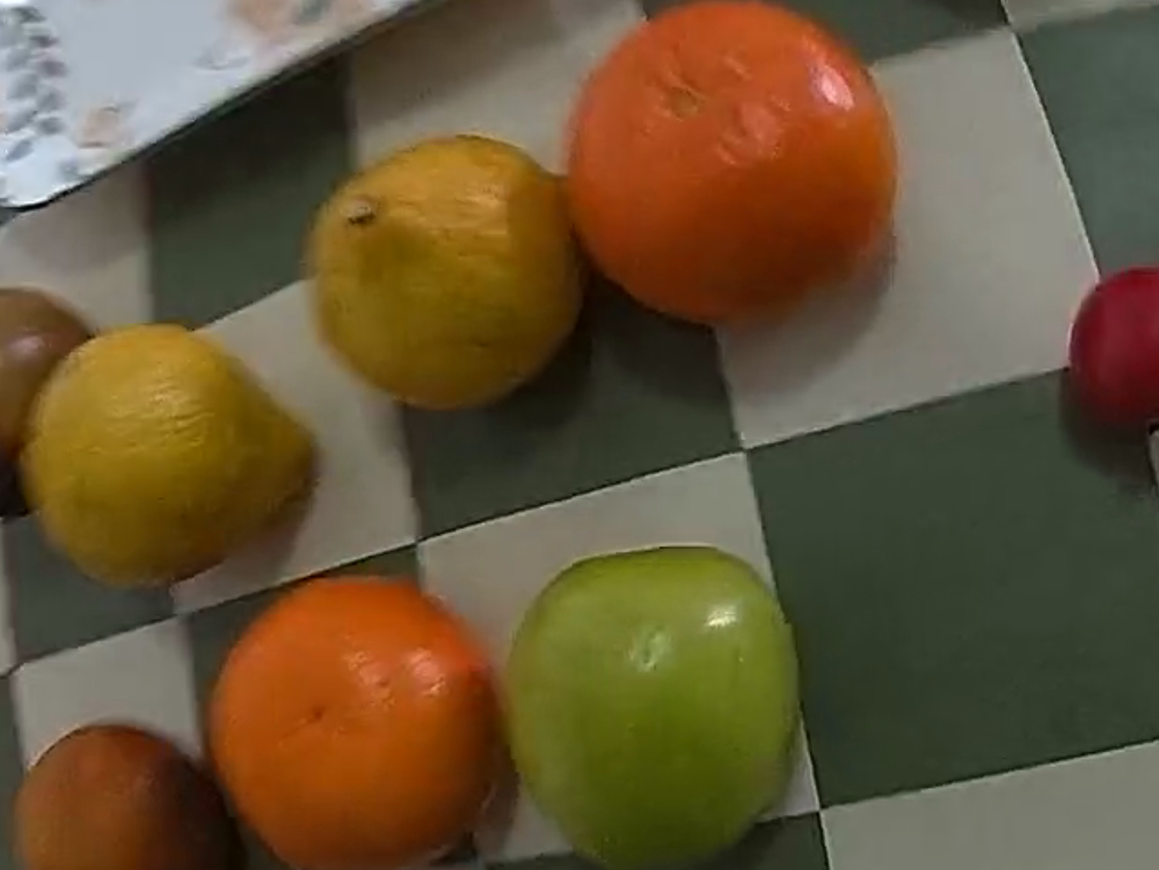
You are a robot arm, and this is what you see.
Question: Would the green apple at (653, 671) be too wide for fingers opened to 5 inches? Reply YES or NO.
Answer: NO.

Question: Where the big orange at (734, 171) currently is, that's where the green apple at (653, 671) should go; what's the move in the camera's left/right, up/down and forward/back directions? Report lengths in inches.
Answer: 0.5 inches right, 3.4 inches up, 0.2 inches back.

